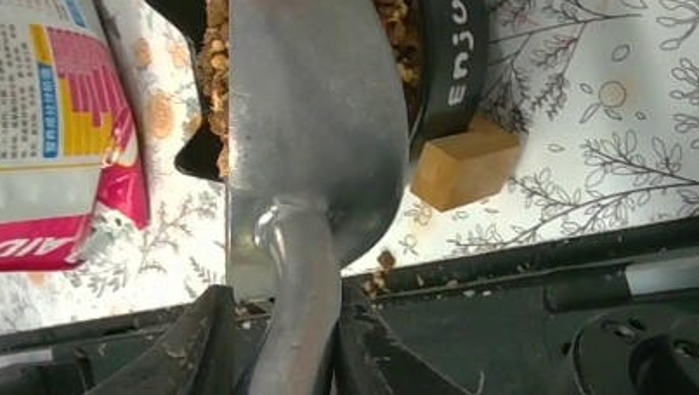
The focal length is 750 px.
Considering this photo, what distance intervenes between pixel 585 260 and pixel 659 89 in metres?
0.067

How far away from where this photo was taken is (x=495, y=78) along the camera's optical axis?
0.290m

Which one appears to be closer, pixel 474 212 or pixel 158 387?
pixel 158 387

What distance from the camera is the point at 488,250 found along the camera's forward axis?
1.004 ft

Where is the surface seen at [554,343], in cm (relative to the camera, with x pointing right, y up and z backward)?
(7.5, -5.4, -28.3)

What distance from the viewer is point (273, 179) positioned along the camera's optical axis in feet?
0.476

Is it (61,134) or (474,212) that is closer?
(474,212)

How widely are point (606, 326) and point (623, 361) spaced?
0.43 inches

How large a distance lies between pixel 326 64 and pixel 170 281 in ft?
1.150

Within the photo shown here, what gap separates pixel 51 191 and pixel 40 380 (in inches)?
11.77

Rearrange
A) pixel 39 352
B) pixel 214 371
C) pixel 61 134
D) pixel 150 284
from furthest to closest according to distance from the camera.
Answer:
pixel 39 352 > pixel 150 284 > pixel 61 134 > pixel 214 371

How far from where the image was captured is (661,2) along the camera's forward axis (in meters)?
0.245

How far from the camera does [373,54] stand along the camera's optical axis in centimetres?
16.0

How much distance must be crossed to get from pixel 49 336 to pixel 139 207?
23.6 centimetres

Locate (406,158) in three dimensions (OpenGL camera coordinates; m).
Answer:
(0.012, 0.008, -0.162)

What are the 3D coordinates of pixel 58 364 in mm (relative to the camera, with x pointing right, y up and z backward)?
(-247, -142, -612)

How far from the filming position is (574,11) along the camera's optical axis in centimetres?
26.5

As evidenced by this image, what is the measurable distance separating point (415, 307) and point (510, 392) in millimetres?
54

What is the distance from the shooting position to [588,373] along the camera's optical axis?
138 mm

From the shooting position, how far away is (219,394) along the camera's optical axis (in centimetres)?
11.3

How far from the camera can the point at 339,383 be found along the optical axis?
4.72 inches

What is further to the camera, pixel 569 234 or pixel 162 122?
pixel 162 122

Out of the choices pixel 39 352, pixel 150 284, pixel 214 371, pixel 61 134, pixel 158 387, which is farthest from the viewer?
pixel 39 352
